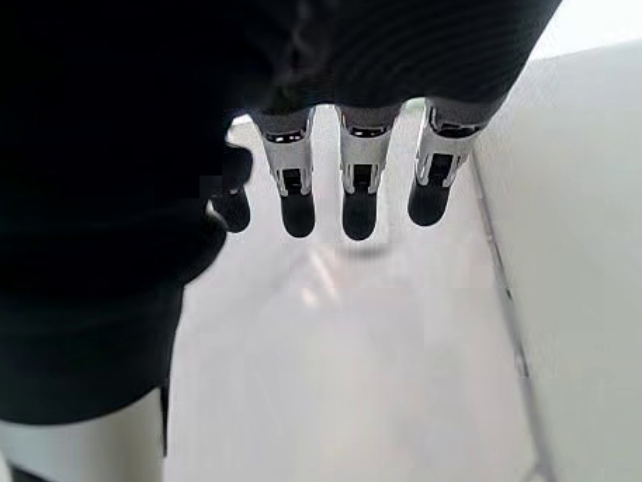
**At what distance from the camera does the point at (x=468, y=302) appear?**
63.0 cm.

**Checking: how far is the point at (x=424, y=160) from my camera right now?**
18.1 cm.

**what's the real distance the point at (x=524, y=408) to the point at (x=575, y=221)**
24.2 cm.

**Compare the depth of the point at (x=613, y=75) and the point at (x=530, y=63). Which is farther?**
The point at (x=530, y=63).

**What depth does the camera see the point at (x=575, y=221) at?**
53.7 cm.

